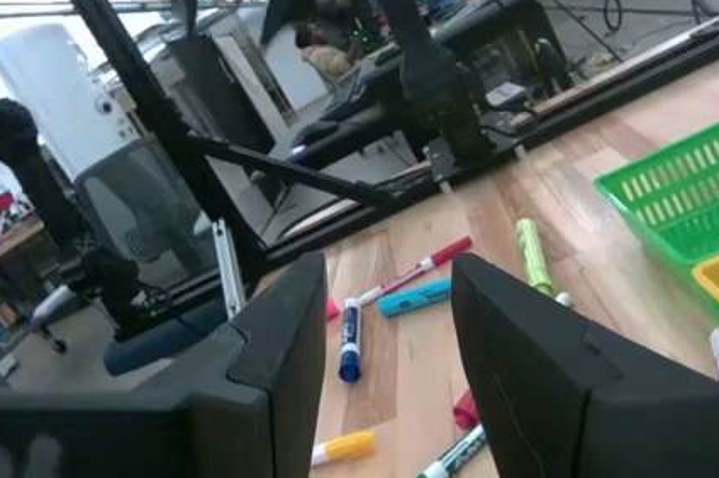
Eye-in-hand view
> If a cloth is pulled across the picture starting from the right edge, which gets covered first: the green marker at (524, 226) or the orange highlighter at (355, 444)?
The green marker.
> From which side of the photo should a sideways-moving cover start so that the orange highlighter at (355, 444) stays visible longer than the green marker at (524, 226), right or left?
Right.
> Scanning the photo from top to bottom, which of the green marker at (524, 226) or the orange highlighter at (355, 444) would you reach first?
The green marker.
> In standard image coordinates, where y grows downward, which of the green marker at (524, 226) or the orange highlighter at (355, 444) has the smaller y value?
The green marker.
